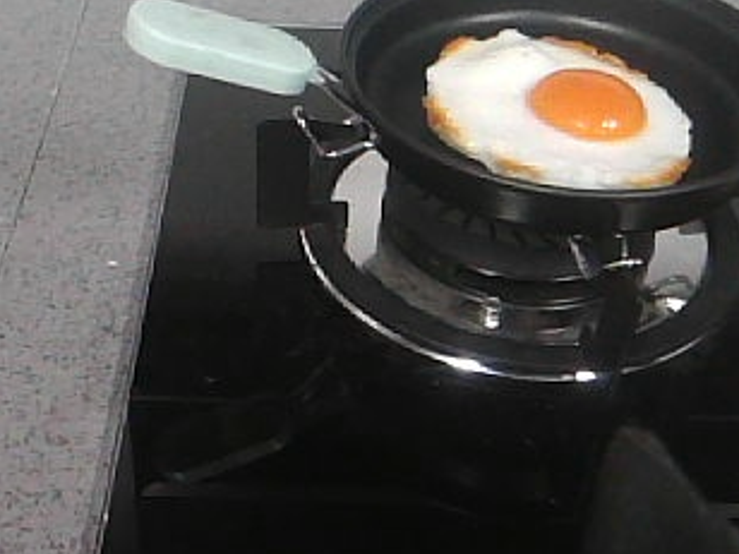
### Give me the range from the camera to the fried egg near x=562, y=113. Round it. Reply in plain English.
The fried egg near x=562, y=113 appears at a camera distance of 42 cm.

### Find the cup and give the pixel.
I can't tell, because I don't see any cup.

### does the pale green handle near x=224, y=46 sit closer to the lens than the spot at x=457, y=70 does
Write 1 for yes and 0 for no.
1

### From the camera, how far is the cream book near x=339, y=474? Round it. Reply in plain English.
No cream book in view, so I can't say.

